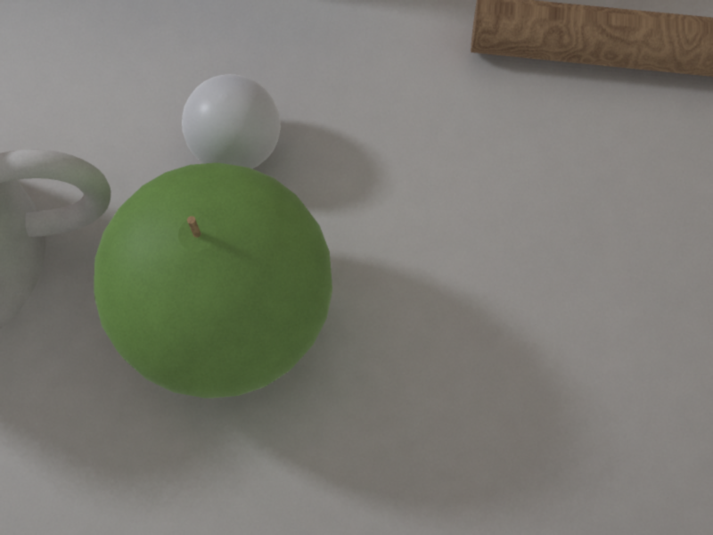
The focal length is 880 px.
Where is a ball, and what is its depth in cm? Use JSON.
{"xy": [231, 121], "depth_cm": 34.2}
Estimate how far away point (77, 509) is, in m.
0.321
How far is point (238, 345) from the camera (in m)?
0.281
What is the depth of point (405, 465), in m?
0.327
